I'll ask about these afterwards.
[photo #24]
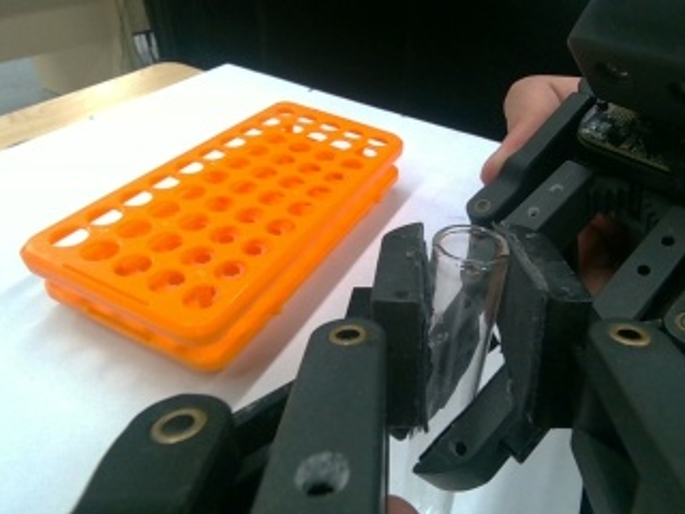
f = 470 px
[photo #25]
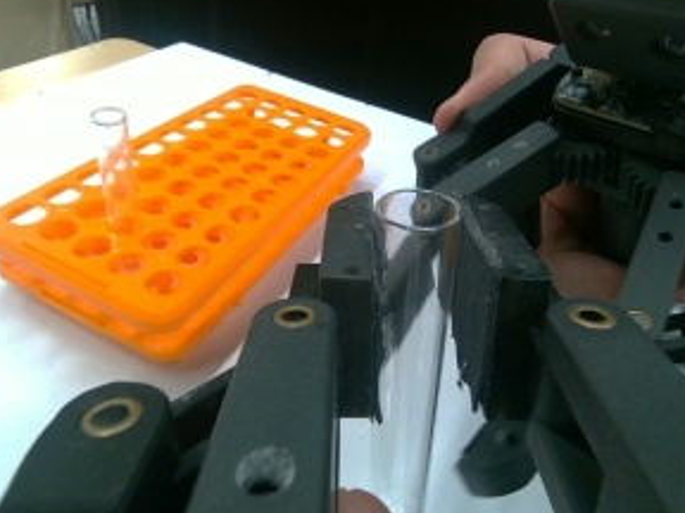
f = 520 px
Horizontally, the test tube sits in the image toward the left.
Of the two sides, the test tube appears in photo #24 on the right.
